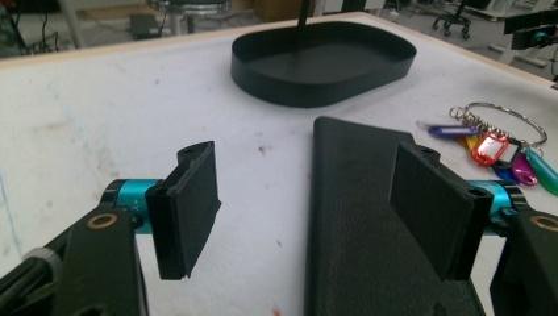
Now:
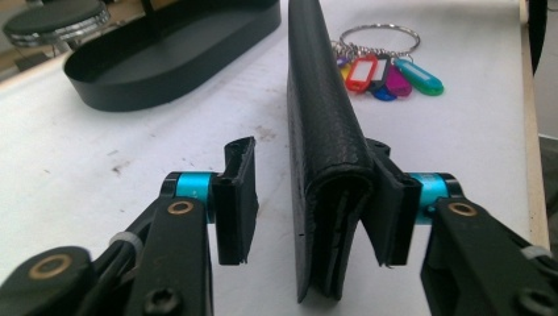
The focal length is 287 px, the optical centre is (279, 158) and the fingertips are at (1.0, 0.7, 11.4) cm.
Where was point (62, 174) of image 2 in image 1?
[216, 136]
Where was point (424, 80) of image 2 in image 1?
[552, 178]
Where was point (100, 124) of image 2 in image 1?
[247, 105]
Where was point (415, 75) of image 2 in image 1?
[542, 170]
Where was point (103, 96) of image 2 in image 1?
[251, 81]
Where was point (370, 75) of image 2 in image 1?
[498, 154]
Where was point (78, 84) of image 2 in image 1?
[237, 64]
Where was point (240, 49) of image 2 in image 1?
[372, 85]
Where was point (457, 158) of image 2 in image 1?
out of view
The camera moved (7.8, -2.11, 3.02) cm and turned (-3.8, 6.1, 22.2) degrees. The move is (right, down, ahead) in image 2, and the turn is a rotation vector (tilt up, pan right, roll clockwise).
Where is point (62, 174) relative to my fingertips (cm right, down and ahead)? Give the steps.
Same point in image 1: (216, 136)
Lens distortion: small
Corrected for the turn = (216, 136) rotated by (3.8, -6.1, -22.2) degrees = (176, 149)
Parallax in x = 176 - 62 = 114 px
Pixels from centre = 176 - 279 = -103 px
Depth = (focal length * move right - pixels from centre * move ahead) / parallax = (287 * 7.8 - (-103) * 3.02) / 114 = (2238.6 - (-311.06)) / 114 = 2549.66 / 114 = 22.4 cm
Right of the camera ≈ -17.1 cm
Down from the camera ≈ 1.3 cm
From the fingertips = (right, down, depth) - fingertips = (-17.1, 1.3, 22.4) - (1.0, 0.7, 11.4) = (-18.1, 0.6, 11.0) cm
Would the fingertips close on that exact spot? no
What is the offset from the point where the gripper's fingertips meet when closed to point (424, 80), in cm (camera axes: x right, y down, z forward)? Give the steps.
Same point in image 1: (552, 178)
Lens distortion: small
Corrected for the turn = (552, 178) rotated by (3.8, -6.1, -22.2) degrees = (487, 68)
Parallax in x = 487 - 424 = 63 px
Pixels from centre = 487 - 279 = 208 px
Depth = (focal length * move right - pixels from centre * move ahead) / parallax = (287 * 7.8 - 208 * 3.02) / 63 = (2238.6 - 628.16) / 63 = 1610.44 / 63 = 25.6 cm
Right of the camera ≈ 13.1 cm
Down from the camera ≈ -6.9 cm
From the fingertips = (right, down, depth) - fingertips = (13.1, -6.9, 25.6) - (1.0, 0.7, 11.4) = (12.1, -7.6, 14.2) cm
Would the fingertips close on that exact spot? no
